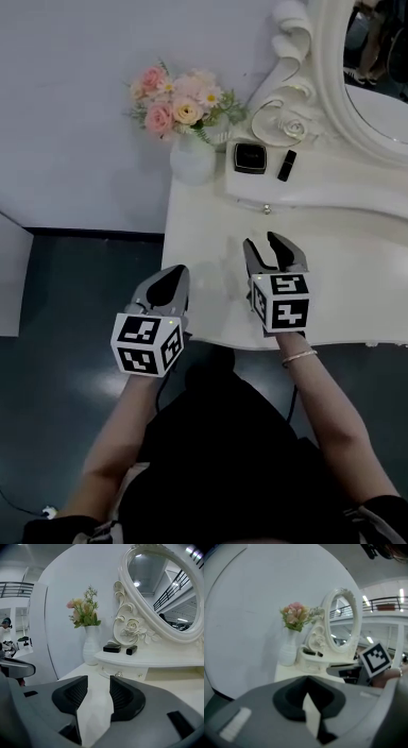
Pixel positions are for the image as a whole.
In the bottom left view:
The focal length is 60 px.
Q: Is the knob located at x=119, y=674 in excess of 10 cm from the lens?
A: yes
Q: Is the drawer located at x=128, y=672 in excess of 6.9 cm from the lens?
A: yes
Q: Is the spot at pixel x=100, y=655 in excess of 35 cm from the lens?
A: no
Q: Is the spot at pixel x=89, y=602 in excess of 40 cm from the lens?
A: no
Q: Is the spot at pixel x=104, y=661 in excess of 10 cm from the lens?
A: yes
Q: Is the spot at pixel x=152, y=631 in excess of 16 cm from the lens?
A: yes
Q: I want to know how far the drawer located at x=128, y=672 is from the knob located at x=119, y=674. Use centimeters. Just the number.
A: 3.1
